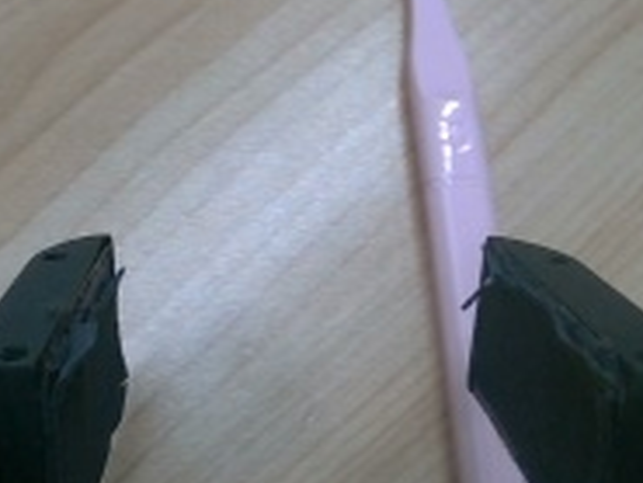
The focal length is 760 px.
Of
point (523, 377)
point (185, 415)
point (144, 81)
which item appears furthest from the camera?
point (144, 81)

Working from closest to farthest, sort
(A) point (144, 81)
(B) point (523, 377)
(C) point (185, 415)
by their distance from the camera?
(B) point (523, 377) < (C) point (185, 415) < (A) point (144, 81)

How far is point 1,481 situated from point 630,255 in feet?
0.416

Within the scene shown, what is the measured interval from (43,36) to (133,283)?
0.056m

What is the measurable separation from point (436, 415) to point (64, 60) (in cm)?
10.0

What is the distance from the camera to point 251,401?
0.132 m

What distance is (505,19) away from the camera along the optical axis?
17.2cm

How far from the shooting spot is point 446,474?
0.133 meters

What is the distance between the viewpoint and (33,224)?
137 mm

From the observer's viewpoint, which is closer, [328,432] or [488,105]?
[328,432]

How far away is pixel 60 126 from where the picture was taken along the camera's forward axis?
0.145 metres

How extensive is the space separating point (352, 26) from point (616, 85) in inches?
2.27

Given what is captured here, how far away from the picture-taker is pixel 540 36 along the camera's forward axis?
0.563 ft

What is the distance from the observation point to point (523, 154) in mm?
160

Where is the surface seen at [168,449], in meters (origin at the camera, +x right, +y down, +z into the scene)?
(-0.027, 0.036, 0.126)

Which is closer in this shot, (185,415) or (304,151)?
(185,415)

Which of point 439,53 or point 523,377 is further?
point 439,53

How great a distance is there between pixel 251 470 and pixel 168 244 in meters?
0.044

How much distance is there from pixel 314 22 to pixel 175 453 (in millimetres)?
93

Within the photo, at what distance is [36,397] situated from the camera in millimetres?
70

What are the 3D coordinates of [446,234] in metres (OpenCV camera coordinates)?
(0.024, -0.001, 0.150)

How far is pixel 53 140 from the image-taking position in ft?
0.471

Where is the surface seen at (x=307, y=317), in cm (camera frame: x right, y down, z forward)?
(-0.3, 1.4, 13.9)
